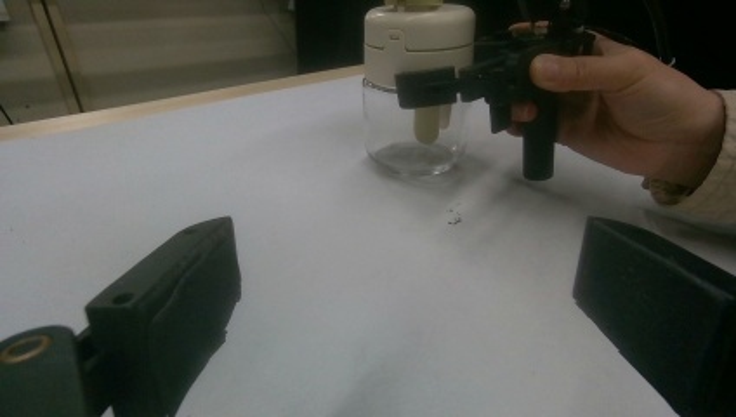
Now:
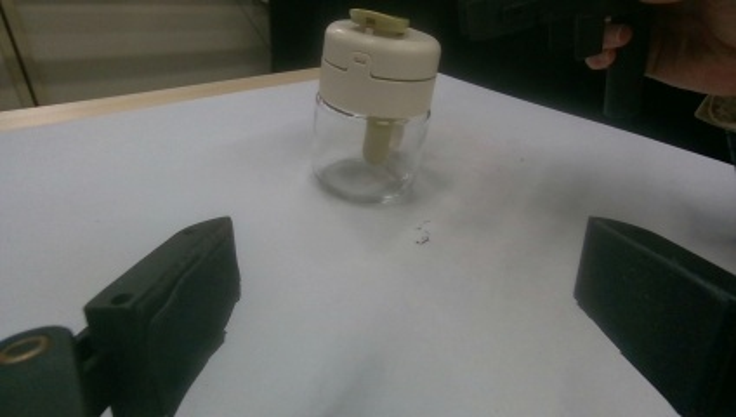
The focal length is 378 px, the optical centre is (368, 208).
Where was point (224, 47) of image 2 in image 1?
[253, 54]
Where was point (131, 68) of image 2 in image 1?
[166, 78]
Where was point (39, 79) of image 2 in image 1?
[85, 91]
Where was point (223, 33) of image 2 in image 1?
[251, 41]
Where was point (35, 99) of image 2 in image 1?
[82, 111]
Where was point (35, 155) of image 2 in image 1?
[96, 144]
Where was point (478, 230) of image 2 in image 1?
[514, 204]
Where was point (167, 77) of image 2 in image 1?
[200, 85]
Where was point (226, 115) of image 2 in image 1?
[263, 107]
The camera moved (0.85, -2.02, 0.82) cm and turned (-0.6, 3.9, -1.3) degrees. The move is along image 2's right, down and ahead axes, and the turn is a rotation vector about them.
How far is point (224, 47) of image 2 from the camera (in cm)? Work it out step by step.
In image 1: (253, 54)
Lens distortion: small
With the camera's turn undone = (253, 54) rotated by (0.6, -3.9, 1.3) degrees = (227, 43)
Disparity in y = 43 - 47 = -4 px, too small to triangulate
Depth by eye ≈ 157.1 cm
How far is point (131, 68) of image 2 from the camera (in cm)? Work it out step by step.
In image 1: (166, 78)
Lens distortion: small
With the camera's turn undone = (166, 78) rotated by (0.6, -3.9, 1.3) degrees = (134, 63)
Disparity in y = 63 - 68 = -5 px, too small to triangulate
Depth by eye ≈ 133.5 cm
